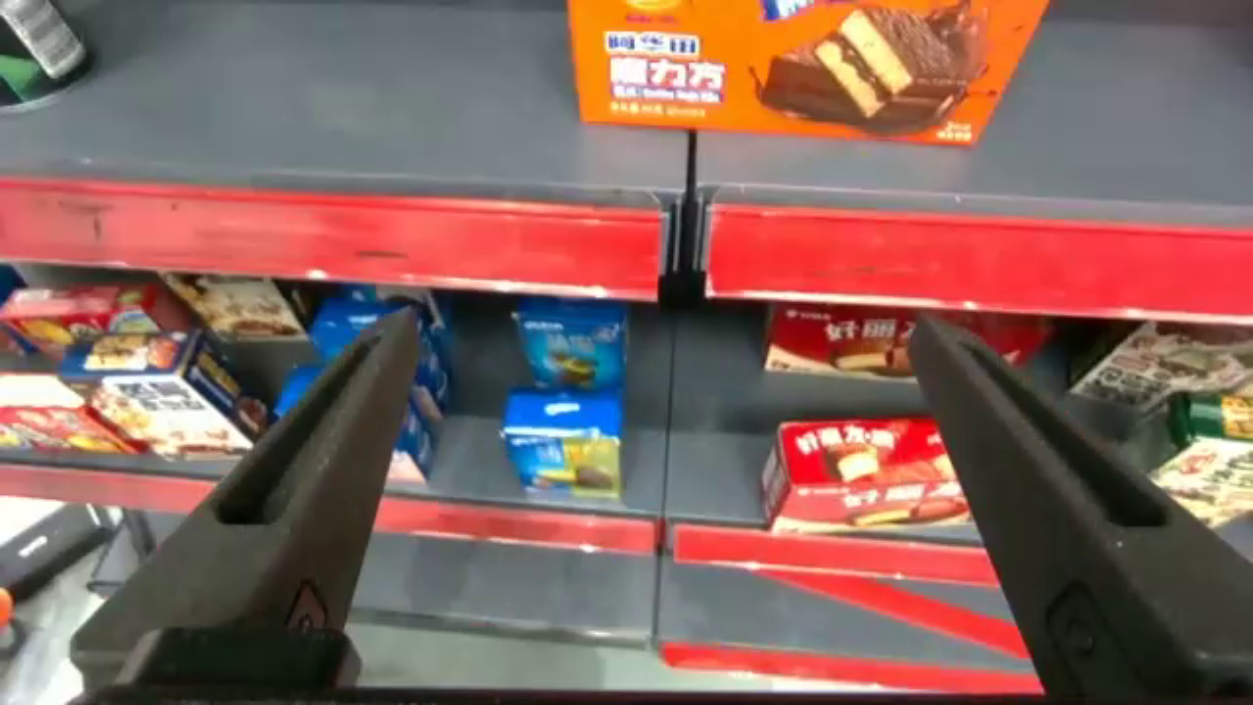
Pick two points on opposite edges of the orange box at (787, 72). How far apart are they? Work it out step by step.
Actual span ≈ 18.8 cm
Edges: (576, 72), (1011, 72)
Apparent span = 1011 − 576 = 435 px
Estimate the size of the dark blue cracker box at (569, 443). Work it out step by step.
Actual span ≈ 9.8 cm
Edges: (505, 442), (619, 445)
Apparent span = √((619 − 505)² + (445 − 442)²) = 114 px
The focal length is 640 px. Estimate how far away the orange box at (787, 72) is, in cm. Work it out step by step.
Distance from the camera = focal length × actual span ÷ apparent span = 640 × 18.8 ÷ 435 = 27.7 cm
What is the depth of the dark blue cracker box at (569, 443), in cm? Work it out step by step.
Distance from the camera = focal length × actual span ÷ apparent span = 640 × 9.8 ÷ 114 = 55.0 cm
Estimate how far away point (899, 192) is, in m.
0.283
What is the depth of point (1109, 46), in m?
0.324
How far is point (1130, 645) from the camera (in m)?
0.068
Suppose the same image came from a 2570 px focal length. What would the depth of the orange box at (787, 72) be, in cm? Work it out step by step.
Distance from the camera = focal length × actual span ÷ apparent span = 2570 × 18.8 ÷ 435 = 111.1 cm
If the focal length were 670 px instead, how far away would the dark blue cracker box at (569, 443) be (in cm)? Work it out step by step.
Distance from the camera = focal length × actual span ÷ apparent span = 670 × 9.8 ÷ 114 = 57.6 cm
